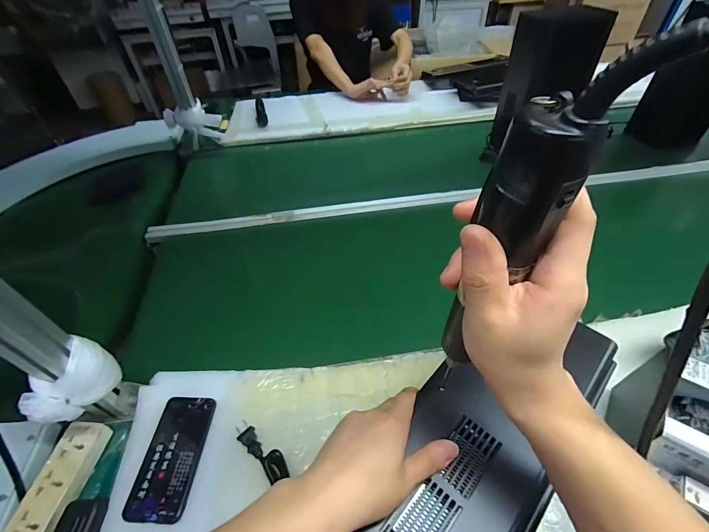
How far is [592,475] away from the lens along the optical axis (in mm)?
208

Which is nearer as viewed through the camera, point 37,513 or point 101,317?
point 37,513

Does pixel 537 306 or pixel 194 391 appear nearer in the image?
pixel 537 306

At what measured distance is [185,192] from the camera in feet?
3.329

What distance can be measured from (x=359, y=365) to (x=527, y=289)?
0.435 metres

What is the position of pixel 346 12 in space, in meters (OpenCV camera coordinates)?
(-0.034, -1.067, 1.445)

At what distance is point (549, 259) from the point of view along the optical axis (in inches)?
7.21

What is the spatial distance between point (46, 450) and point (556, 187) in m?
0.717

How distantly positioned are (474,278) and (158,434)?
1.735 ft

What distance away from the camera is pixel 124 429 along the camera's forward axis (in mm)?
526

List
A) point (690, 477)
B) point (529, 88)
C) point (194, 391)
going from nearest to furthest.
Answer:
point (690, 477), point (194, 391), point (529, 88)

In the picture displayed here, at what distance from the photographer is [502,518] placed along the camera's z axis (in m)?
0.275

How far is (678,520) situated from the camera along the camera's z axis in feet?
0.658

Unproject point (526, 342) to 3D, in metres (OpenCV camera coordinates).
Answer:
(0.095, 0.043, 0.190)

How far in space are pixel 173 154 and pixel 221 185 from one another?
0.798 ft

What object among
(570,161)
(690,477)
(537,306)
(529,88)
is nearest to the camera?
(570,161)

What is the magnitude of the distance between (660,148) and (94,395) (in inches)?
66.18

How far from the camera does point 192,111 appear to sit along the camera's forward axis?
106.2 cm

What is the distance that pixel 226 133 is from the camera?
1.180m

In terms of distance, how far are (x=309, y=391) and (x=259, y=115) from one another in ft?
3.352

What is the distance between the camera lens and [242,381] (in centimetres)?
55.6

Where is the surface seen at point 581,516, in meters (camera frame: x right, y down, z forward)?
(0.151, 0.166, 0.227)
